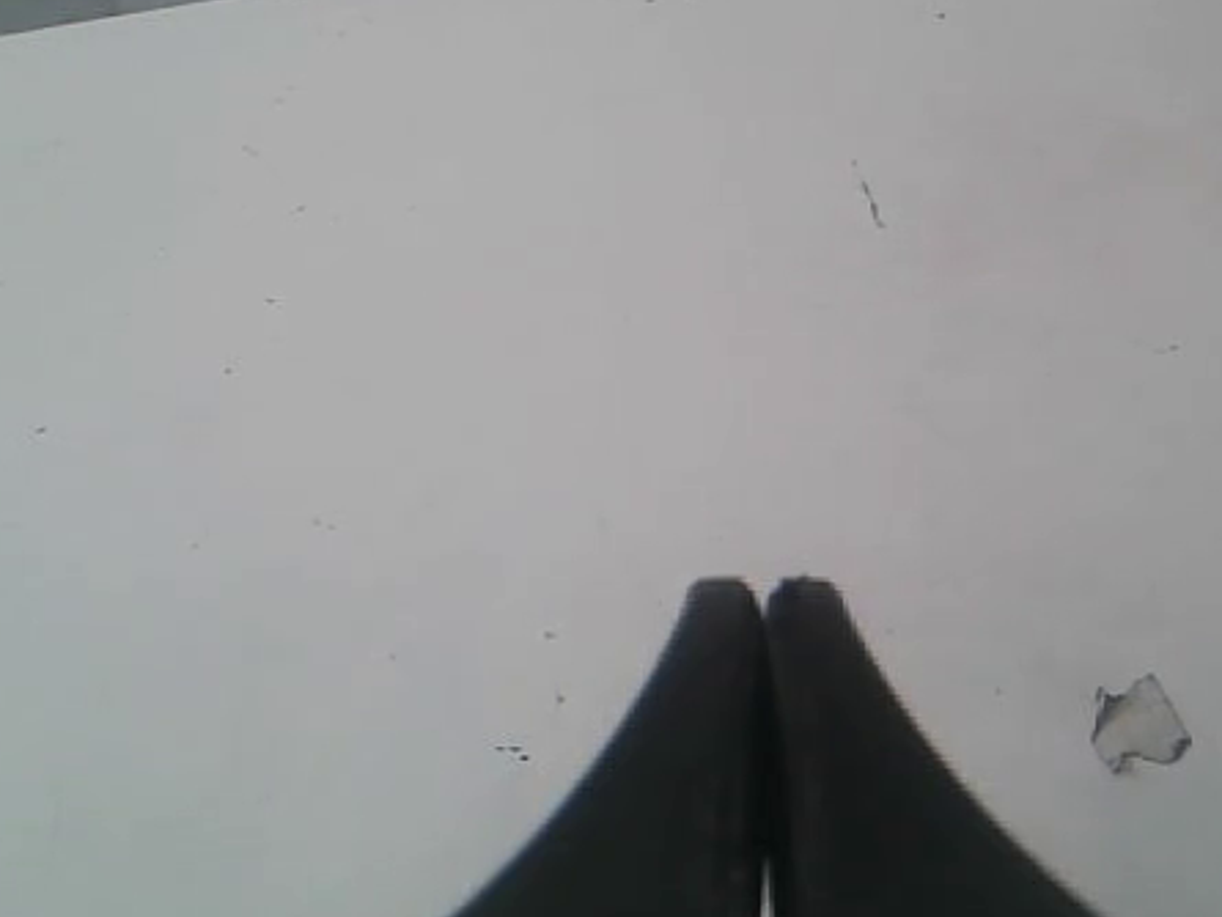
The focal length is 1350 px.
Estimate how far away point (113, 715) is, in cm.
32.7
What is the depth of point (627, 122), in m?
0.518
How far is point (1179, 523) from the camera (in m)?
0.336
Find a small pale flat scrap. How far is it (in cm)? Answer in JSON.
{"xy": [1138, 728], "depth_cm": 29.3}
